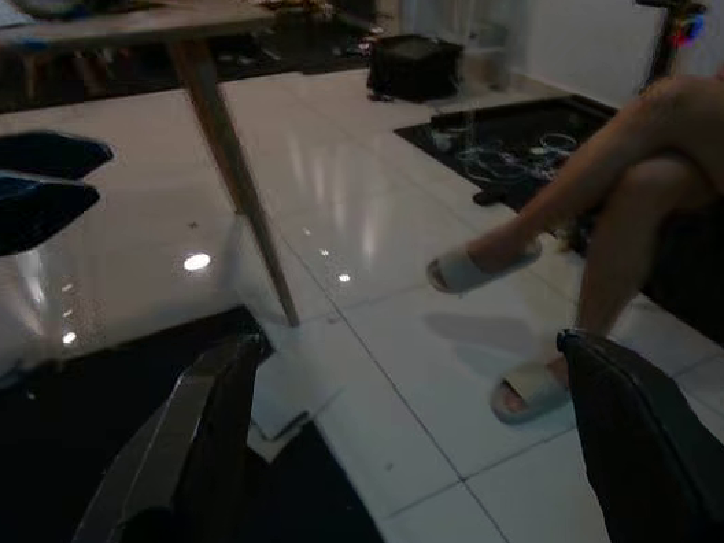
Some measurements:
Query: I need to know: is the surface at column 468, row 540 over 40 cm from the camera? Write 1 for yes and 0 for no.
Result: 1
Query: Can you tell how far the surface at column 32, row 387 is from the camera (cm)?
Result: 123.5 cm
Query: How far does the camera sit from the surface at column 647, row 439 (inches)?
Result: 3.0 in
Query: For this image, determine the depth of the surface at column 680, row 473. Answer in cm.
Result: 7.0 cm
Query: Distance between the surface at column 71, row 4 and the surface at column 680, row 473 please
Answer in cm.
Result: 123.6 cm
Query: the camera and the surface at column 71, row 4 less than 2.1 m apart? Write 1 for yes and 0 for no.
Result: 1
